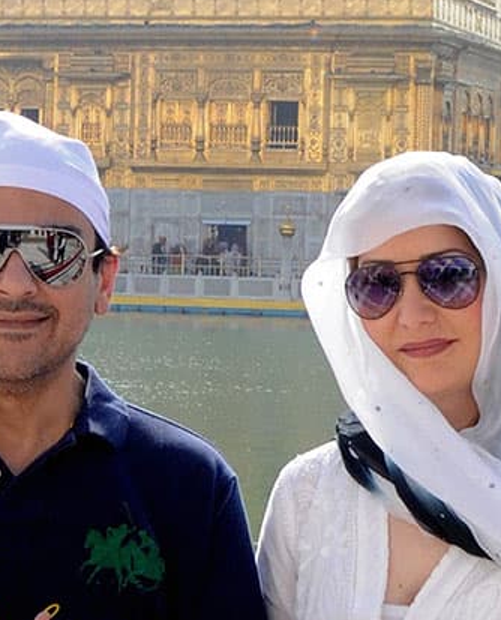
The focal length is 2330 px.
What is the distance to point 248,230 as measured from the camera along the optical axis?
43340 millimetres

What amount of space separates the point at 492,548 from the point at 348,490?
19 centimetres

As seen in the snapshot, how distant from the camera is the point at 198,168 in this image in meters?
43.5

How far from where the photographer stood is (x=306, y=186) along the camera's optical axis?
42812 millimetres

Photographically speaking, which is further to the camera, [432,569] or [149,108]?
[149,108]

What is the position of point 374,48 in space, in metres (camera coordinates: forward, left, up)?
(42.20, -2.22, 4.68)

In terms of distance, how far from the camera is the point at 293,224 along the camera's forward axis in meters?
42.5

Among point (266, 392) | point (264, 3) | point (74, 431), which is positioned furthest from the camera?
point (264, 3)

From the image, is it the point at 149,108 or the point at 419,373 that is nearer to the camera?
the point at 419,373

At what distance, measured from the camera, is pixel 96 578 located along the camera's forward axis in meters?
2.27

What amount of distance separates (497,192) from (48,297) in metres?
0.51

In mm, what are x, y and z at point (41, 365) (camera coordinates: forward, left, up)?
(2369, 212, -56)

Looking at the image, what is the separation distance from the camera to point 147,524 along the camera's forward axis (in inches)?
90.4

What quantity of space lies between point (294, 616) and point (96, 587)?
0.31 meters

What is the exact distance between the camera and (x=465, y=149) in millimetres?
44545

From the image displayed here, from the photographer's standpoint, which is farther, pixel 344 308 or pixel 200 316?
pixel 200 316

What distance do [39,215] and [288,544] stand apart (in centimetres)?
44

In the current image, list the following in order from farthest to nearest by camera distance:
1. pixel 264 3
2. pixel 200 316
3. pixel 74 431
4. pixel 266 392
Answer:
pixel 264 3 > pixel 200 316 > pixel 266 392 > pixel 74 431

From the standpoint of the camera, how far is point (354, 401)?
250cm

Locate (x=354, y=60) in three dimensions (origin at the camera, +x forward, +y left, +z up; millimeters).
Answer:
(42442, -1886, 4490)

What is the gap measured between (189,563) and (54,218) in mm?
387

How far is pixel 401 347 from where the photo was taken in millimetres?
2489

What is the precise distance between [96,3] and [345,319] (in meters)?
42.0
